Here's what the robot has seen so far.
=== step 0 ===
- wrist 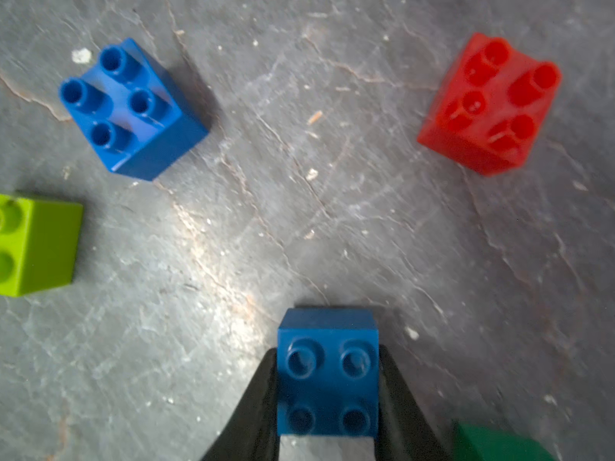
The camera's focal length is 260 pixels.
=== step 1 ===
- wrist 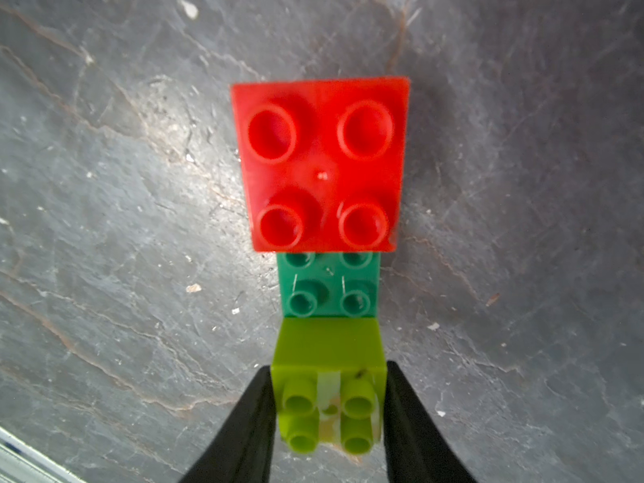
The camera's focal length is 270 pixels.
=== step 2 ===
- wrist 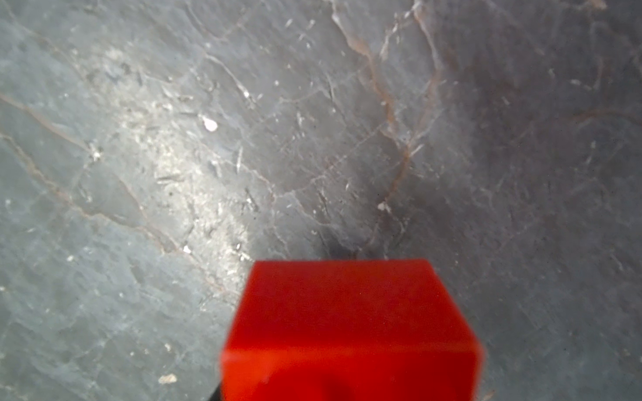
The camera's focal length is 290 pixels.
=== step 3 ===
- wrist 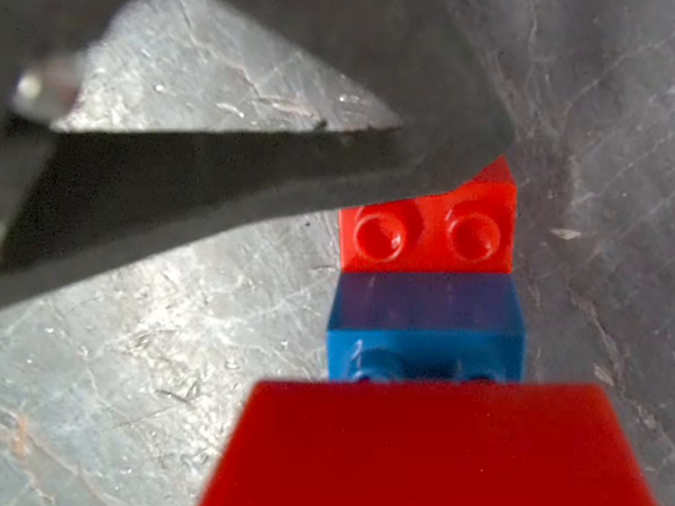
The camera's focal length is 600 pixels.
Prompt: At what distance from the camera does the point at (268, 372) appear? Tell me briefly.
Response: Roughly 5.7 inches.

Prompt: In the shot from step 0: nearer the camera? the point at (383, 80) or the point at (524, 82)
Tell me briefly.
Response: Pretty sure it's the point at (524, 82).

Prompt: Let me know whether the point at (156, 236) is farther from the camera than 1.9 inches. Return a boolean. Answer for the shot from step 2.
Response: True

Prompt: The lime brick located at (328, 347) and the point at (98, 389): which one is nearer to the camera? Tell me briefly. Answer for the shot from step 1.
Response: The lime brick located at (328, 347) is in front.

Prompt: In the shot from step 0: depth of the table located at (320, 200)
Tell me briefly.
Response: Its depth is about 4.1 inches.

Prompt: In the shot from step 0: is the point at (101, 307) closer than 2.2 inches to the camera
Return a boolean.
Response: False

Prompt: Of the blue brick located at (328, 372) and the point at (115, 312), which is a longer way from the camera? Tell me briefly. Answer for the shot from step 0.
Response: The point at (115, 312), it's more distant.

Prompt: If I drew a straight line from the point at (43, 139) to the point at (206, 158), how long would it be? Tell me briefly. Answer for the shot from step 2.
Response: About 1.8 inches.

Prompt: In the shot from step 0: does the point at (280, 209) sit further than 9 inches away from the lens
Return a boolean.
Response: False

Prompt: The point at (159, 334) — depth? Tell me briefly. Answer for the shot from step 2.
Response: Somewhere near 4.2 inches.

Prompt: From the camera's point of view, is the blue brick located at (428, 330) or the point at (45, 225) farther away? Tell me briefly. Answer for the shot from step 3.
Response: The blue brick located at (428, 330), it's more distant.

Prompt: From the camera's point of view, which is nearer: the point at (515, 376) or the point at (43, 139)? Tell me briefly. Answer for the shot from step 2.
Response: The point at (43, 139), I think.

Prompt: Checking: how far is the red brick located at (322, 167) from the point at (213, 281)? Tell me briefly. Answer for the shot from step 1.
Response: Looks like 3.1 inches.

